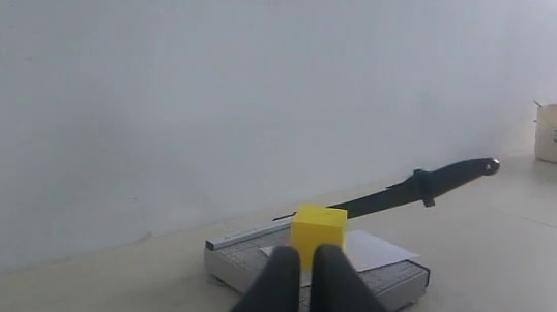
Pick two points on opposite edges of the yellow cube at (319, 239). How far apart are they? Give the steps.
Physical size ≈ 6.3 cm
Endpoints: (291, 235), (344, 243)
Size in pixels = √((344 - 291)² + (243 - 235)²) = 54 px
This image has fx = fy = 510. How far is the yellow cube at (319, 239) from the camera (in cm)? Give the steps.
Depth = focal length · physical size / size in pixels = 510 · 6.3 / 54 = 59.5 cm
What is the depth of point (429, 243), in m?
0.794
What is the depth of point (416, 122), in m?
1.118
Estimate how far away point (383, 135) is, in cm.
105.8
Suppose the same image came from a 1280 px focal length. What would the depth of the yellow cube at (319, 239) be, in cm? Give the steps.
Depth = focal length · physical size / size in pixels = 1280 · 6.3 / 54 = 149.3 cm
